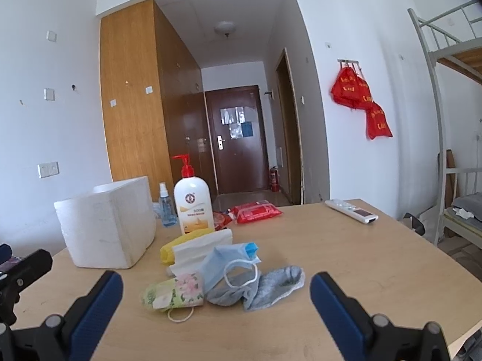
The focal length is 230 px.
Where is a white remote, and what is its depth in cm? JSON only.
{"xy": [355, 212], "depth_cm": 48.1}
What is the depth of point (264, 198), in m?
3.646
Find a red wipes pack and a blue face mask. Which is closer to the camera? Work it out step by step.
Red wipes pack: at (255, 210), depth: about 58.3 cm
Blue face mask: at (226, 257), depth: about 36.0 cm
Comparison: 36.0 < 58.3
Closer: blue face mask
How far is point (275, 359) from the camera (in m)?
0.185
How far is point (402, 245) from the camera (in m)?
0.323
